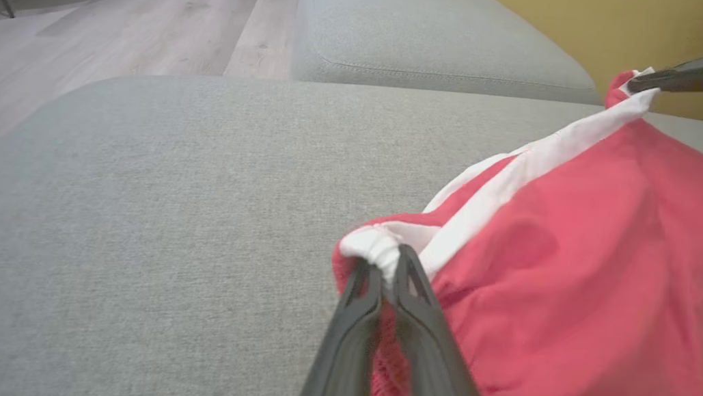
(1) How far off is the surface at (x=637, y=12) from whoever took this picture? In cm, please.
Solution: That's 56.4 cm.
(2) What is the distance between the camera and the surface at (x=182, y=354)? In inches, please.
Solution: Roughly 5.9 in.
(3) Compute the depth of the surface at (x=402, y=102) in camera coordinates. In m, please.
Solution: 0.350 m, roughly.
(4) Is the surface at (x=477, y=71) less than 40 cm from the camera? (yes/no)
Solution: no
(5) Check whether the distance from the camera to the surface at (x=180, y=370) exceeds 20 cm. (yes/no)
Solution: no
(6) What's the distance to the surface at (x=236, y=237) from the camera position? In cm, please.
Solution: The camera is 19.9 cm from the surface at (x=236, y=237).
